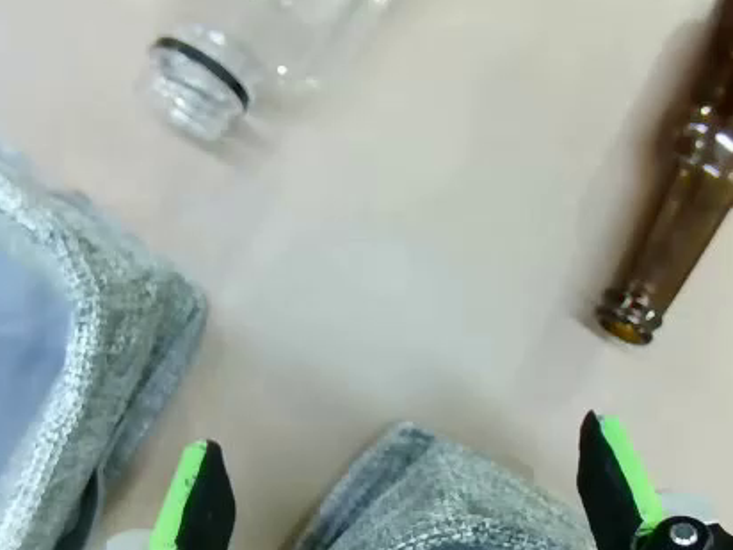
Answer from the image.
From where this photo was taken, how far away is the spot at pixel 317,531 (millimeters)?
236 mm
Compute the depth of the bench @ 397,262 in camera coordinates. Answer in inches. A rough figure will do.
10 in
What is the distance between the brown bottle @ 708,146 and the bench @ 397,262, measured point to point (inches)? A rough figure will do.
5 in
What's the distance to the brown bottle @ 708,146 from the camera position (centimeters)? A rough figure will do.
23 cm
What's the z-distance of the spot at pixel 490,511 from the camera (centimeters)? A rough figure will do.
15 cm
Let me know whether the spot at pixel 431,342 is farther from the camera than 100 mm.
yep
